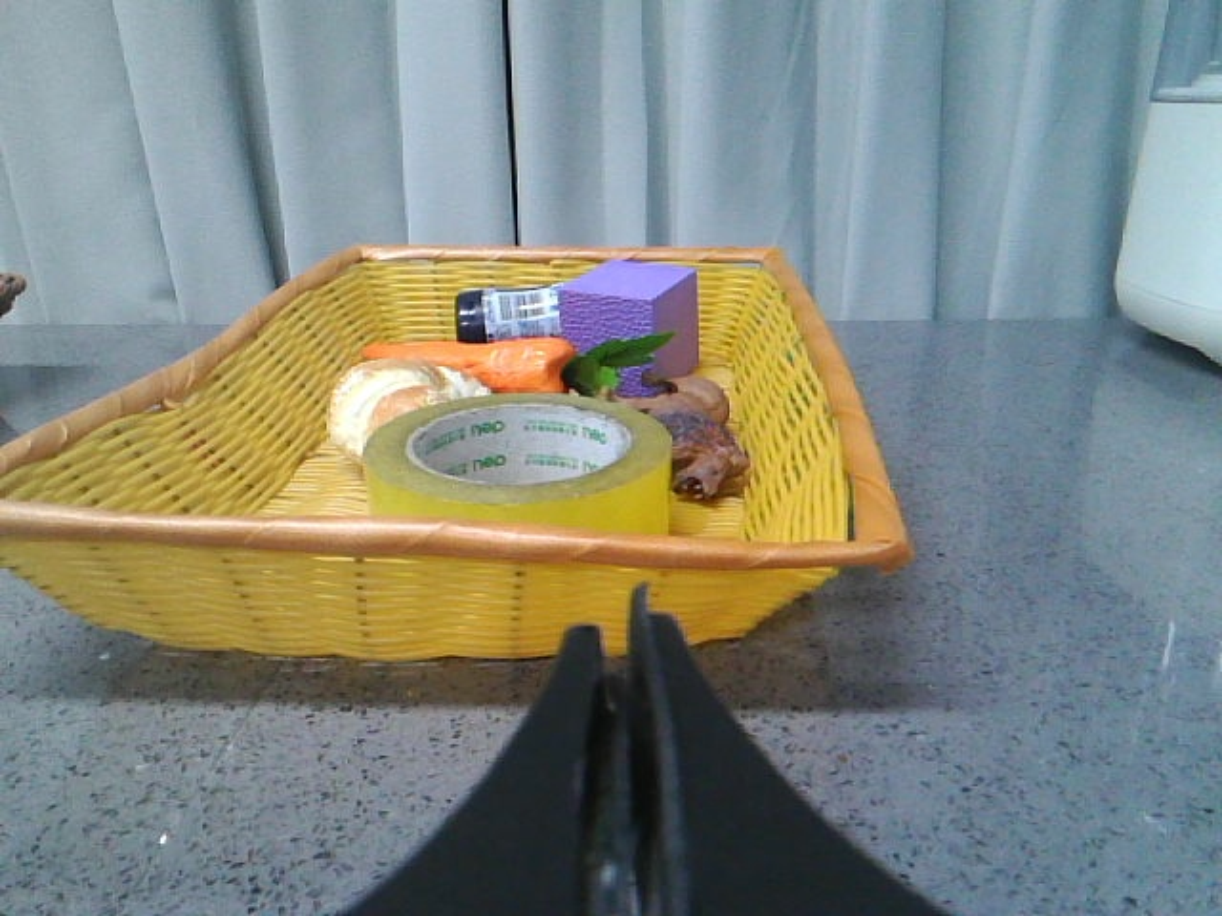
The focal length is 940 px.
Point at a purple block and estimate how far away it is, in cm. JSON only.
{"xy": [629, 308], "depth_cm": 51.0}
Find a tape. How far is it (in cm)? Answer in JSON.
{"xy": [520, 464], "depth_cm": 38.4}
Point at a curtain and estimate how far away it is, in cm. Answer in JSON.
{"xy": [631, 155], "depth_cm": 71.6}
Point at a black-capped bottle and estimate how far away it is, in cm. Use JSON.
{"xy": [506, 312], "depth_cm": 56.6}
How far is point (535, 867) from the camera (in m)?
0.066
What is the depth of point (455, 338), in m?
0.622
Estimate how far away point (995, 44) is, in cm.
68.6
